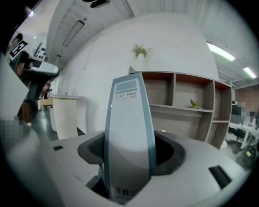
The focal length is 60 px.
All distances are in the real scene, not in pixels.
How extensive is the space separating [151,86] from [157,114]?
23.8 cm

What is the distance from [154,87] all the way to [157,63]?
0.753 ft

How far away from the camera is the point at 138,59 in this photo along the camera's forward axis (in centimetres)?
44.7

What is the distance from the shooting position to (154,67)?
0.484 meters

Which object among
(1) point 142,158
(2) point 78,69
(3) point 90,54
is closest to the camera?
(1) point 142,158

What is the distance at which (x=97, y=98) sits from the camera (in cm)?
74.6

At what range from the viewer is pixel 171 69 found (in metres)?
0.430

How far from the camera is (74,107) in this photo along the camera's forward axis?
0.577 m

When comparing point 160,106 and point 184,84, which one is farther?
point 184,84

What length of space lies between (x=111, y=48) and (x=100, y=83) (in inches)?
22.25

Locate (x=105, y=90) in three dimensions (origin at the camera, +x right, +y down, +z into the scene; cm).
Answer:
(-30.5, -13.4, 69.3)

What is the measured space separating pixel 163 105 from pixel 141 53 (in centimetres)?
46.8

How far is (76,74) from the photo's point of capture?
1.132 meters

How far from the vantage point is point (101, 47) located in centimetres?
81.2

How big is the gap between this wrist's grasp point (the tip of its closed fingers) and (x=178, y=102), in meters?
0.479

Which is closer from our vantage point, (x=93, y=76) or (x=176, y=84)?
(x=176, y=84)

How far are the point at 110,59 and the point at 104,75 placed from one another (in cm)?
24.4

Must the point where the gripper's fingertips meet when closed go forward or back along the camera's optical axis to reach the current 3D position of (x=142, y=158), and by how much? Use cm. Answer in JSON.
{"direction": "back", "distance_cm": 4.6}

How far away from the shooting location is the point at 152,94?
479 mm

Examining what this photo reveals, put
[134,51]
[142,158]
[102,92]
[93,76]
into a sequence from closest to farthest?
1. [142,158]
2. [134,51]
3. [102,92]
4. [93,76]

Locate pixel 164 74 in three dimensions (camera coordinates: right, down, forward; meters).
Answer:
(0.223, -0.182, 0.357)

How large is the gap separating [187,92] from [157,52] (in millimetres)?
465

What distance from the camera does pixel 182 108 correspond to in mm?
286

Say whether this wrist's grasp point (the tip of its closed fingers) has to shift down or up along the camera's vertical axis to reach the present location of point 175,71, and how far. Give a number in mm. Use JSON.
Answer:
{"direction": "up", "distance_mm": 311}

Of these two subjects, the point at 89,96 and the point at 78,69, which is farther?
the point at 78,69

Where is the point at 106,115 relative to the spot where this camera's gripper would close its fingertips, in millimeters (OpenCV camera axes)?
(-281, 110, 569)

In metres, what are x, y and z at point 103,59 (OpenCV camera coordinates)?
(-0.397, -0.620, 0.746)
